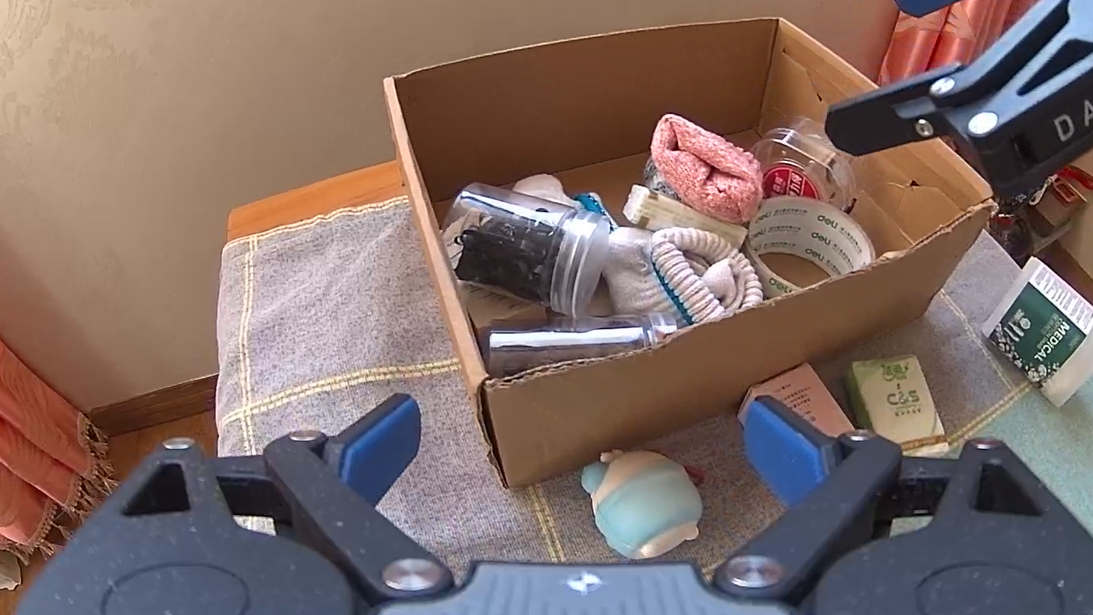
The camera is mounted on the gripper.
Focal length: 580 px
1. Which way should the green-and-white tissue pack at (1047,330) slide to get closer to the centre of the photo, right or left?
Left
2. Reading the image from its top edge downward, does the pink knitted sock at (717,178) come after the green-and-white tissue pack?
No
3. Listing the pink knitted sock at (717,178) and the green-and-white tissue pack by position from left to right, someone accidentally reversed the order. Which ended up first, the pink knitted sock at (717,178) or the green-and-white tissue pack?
The green-and-white tissue pack
